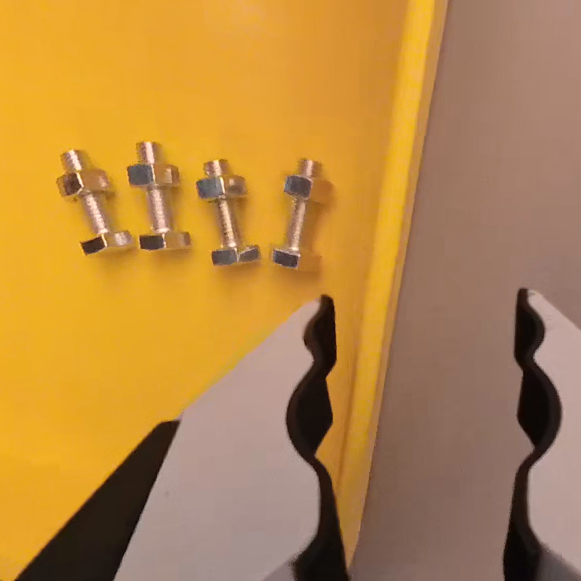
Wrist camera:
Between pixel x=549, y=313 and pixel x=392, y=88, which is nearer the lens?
pixel x=549, y=313
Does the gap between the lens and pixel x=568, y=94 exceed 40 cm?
no
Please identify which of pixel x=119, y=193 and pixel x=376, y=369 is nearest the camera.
pixel x=376, y=369
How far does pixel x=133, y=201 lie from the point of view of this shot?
23.8 cm
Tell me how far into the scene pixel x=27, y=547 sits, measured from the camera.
22.5 cm
